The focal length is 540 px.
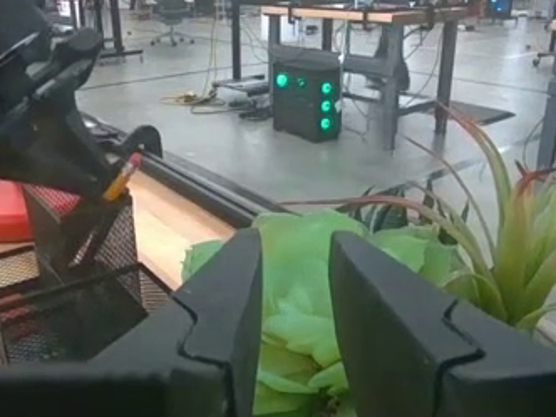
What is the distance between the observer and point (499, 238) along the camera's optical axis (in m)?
0.186

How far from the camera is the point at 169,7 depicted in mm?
4437

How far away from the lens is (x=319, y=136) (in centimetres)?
350.8

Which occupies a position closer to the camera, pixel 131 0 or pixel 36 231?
pixel 36 231

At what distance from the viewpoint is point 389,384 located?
7.9 centimetres

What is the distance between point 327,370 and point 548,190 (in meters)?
0.097

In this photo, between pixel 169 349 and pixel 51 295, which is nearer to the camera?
pixel 169 349

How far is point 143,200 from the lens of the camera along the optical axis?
2.145 ft

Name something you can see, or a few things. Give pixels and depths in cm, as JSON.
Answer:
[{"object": "pencil", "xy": [119, 181], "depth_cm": 38.8}]

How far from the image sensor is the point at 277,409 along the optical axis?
0.514 feet

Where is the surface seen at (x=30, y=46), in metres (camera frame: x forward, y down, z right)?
(0.340, -0.107, -0.162)

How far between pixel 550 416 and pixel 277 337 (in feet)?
0.403

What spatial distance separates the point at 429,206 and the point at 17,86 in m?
0.279

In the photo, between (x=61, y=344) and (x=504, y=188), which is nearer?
(x=504, y=188)

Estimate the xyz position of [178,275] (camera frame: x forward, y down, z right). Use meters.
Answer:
(0.491, 0.060, -0.091)

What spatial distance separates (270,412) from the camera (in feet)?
0.525

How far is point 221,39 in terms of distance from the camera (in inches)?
174.89

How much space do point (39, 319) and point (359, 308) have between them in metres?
0.339
